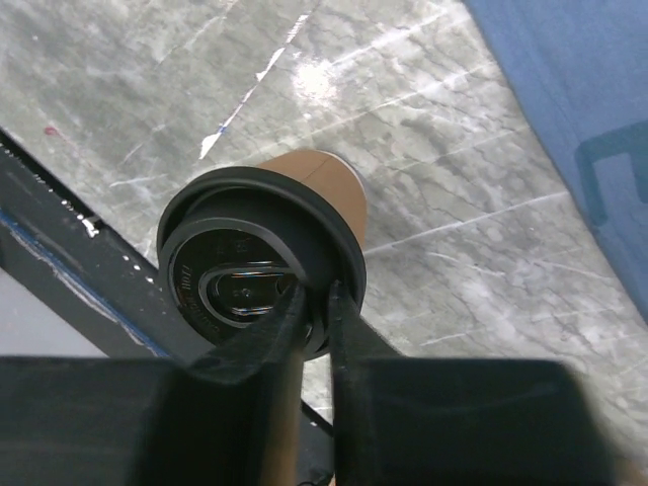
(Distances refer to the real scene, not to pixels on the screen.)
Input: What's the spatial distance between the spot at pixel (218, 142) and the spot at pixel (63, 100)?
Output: 115 mm.
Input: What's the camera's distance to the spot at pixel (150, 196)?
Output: 277 mm.
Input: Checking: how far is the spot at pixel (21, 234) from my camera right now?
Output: 325 mm.
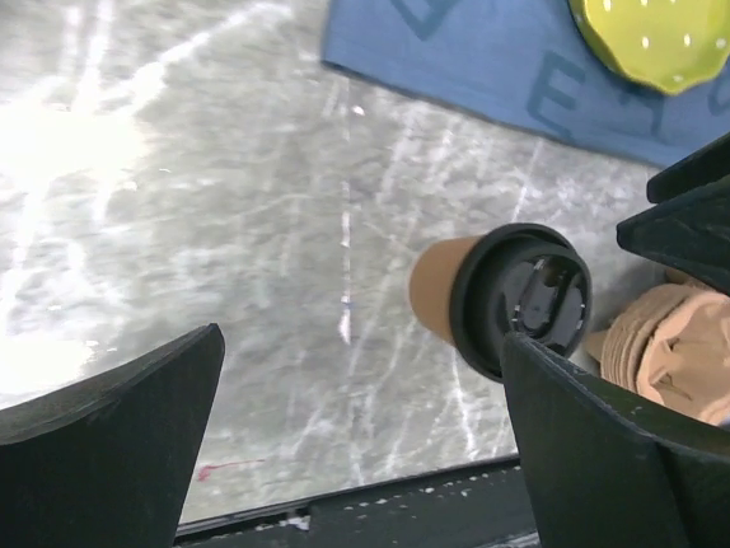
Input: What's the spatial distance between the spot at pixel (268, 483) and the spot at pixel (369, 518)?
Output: 80 mm.
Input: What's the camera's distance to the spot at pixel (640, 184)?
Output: 413 mm.
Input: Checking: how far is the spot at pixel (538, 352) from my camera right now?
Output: 121 mm.
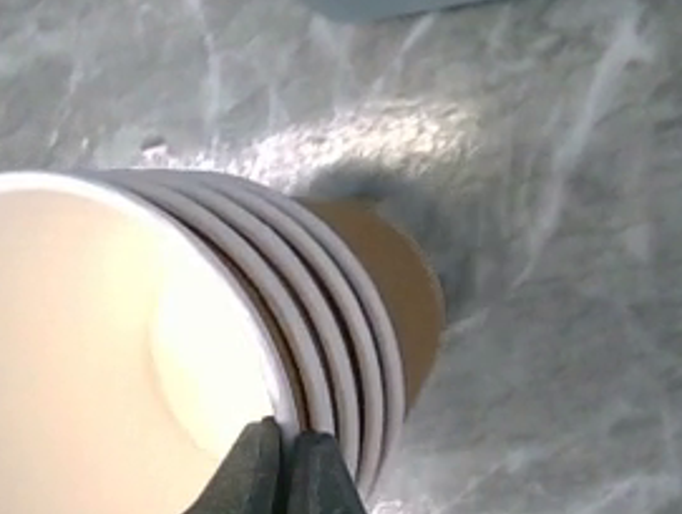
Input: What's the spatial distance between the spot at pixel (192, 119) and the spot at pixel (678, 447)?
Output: 179 mm.
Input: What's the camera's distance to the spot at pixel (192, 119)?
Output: 311 mm.
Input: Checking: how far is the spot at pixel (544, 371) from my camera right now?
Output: 298 mm.
